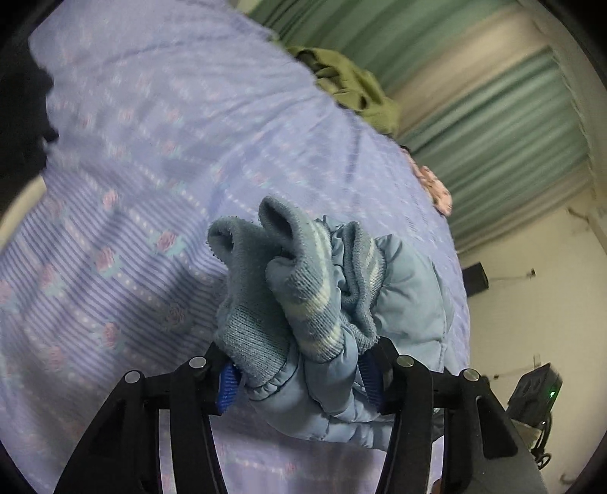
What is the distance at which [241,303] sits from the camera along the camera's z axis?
0.08m

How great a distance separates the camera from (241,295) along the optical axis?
77mm

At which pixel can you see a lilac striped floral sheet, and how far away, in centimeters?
(159,160), 20.5 centimeters

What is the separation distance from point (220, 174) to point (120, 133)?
0.14m

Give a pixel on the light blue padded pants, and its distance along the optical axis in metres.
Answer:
[410,296], 0.105 metres

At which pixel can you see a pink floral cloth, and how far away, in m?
(433, 186), 1.084 m

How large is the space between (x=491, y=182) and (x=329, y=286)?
7.905 ft

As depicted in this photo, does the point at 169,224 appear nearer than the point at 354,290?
No

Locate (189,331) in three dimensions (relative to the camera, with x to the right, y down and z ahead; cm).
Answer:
(-9.2, 6.1, 17.2)

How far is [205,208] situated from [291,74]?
26.13 inches

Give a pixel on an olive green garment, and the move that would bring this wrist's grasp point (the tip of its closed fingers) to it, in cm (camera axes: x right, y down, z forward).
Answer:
(353, 91), offset (21.0, -69.3, 60.7)

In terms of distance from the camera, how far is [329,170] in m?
0.39

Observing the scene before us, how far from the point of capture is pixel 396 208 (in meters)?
0.55

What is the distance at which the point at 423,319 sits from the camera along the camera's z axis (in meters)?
0.10

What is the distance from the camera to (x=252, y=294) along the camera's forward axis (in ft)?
0.26

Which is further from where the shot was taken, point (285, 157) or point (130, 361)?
point (285, 157)

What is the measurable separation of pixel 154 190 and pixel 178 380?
0.641 feet

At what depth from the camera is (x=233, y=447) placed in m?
0.14

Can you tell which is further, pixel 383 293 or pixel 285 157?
pixel 285 157

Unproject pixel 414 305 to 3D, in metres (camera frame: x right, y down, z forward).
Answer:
(0.056, 0.023, 0.104)

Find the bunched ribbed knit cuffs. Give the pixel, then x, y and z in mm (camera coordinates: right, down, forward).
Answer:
[304, 289], at (1, 9, 66)

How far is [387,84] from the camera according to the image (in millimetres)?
1356
